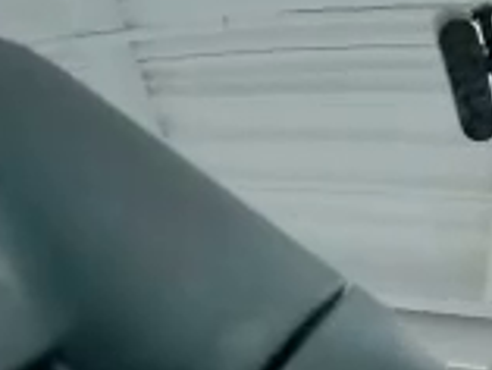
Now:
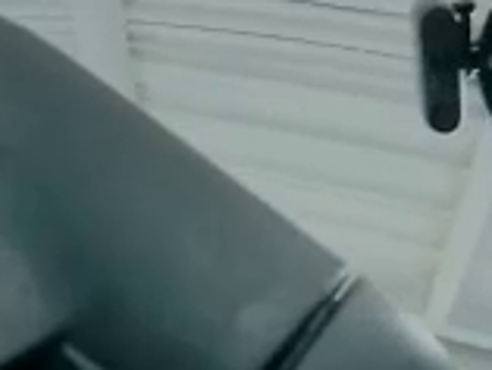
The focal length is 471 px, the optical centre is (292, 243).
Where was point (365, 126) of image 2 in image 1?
[391, 123]
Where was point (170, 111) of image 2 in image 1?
[197, 139]
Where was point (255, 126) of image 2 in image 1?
[283, 141]
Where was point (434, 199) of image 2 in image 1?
[472, 183]
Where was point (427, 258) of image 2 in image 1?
[476, 241]
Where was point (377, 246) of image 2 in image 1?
[422, 236]
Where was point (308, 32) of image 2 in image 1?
[319, 39]
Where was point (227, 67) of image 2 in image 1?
[245, 87]
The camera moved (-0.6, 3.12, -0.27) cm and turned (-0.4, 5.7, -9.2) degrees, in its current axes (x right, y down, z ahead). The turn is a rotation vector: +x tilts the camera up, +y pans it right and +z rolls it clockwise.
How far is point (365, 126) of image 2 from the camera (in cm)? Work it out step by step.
Match in image 1: (391, 123)
Lens distortion: small
Corrected for the turn = (391, 123) rotated by (0.4, -5.7, 9.2) degrees = (361, 135)
Shift in y = 135 - 126 = 9 px, too small to triangulate
Estimated depth ≈ 193.8 cm
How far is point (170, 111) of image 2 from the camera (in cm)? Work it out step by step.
Match in image 1: (197, 139)
Lens distortion: small
Corrected for the turn = (197, 139) rotated by (0.4, -5.7, 9.2) degrees = (166, 115)
Shift in x = 166 - 170 = -4 px, too small to triangulate
Estimated depth ≈ 218.6 cm
